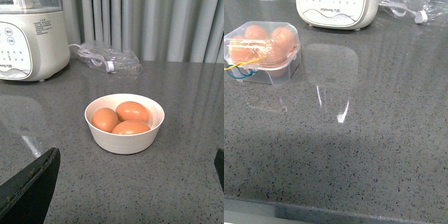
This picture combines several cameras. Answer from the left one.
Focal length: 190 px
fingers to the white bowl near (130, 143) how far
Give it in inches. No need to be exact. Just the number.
6
